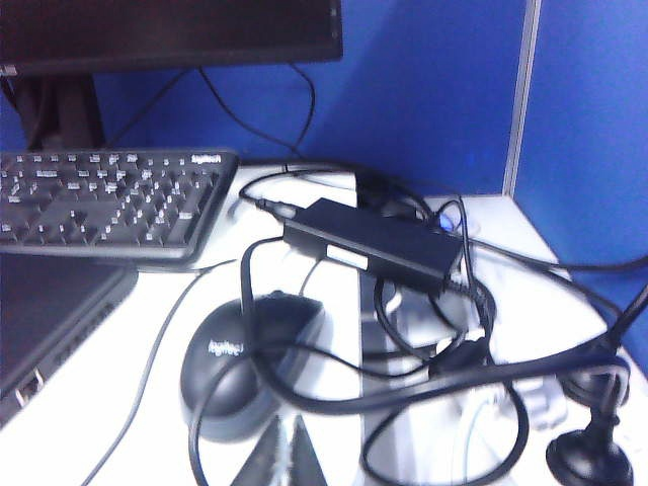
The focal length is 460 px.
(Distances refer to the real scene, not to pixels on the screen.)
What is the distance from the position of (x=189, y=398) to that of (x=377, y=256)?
16.7cm

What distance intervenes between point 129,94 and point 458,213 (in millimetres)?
425

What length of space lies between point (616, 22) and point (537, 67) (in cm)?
16.1

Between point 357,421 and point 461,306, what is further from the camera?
point 461,306

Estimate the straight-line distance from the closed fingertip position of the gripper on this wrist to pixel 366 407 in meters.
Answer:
0.065

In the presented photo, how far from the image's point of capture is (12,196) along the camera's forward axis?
0.420 meters

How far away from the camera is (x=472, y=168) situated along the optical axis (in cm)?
60.0

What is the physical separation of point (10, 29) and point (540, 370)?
1.590 feet

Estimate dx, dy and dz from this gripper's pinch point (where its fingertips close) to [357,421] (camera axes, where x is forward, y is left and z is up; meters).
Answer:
(0.125, -0.022, -0.049)

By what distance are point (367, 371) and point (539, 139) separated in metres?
0.383

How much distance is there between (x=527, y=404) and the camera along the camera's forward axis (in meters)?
0.249

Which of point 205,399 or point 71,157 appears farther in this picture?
point 71,157

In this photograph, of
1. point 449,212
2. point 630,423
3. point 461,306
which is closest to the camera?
point 630,423

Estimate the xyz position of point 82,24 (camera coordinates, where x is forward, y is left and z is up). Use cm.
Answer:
(39.6, 21.2, 18.6)

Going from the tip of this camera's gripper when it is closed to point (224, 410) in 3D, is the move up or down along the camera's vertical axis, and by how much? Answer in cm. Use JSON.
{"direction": "down", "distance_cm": 3.8}

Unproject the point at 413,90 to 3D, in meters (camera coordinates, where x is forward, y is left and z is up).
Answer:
(0.557, -0.101, 0.182)

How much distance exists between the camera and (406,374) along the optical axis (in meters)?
0.274

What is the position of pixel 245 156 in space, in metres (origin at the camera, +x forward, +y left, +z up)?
(0.601, 0.110, 0.111)

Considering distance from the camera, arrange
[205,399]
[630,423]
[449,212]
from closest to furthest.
[205,399] < [630,423] < [449,212]

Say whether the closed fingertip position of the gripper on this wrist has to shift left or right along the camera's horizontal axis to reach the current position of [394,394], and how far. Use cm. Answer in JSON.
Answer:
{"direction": "right", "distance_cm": 3.0}

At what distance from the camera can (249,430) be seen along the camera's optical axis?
214 mm

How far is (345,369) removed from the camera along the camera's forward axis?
0.837 ft

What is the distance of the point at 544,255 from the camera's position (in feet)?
1.578

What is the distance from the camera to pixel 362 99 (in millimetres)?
564

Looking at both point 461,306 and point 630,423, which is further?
point 461,306

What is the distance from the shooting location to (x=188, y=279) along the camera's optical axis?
0.344 metres

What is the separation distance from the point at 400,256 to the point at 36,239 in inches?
11.52
